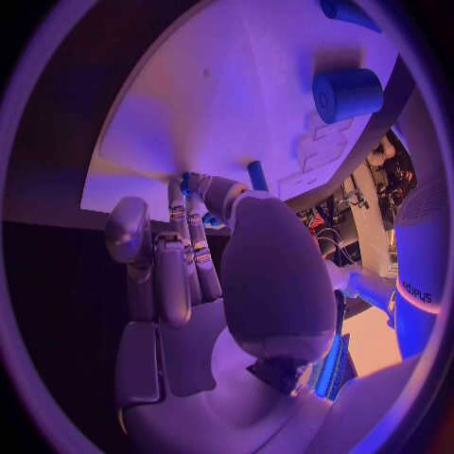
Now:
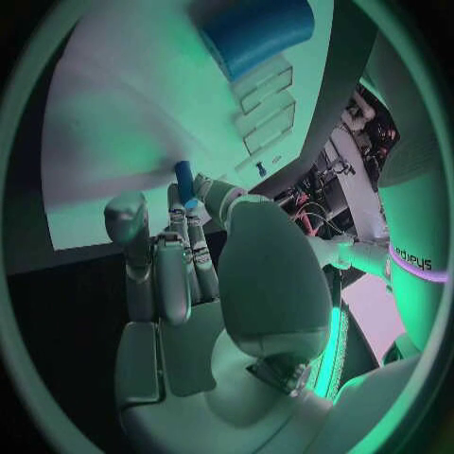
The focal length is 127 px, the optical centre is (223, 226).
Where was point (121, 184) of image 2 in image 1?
[194, 161]
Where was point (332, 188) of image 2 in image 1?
[345, 218]
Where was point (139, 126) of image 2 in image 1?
[242, 114]
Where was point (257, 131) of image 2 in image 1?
[316, 156]
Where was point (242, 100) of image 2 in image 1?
[317, 130]
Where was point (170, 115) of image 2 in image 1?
[266, 118]
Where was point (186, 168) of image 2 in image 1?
[260, 169]
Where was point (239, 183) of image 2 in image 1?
[277, 194]
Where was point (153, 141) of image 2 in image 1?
[244, 133]
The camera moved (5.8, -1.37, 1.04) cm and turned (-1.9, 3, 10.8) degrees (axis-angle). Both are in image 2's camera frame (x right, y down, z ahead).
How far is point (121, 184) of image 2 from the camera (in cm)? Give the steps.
Match in image 1: (194, 161)
Lens distortion: too large to triangulate
Estimated depth ≈ 9.9 cm
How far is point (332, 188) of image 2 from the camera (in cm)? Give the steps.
Match in image 1: (345, 218)
Lens distortion: too large to triangulate
Estimated depth ≈ 113.7 cm
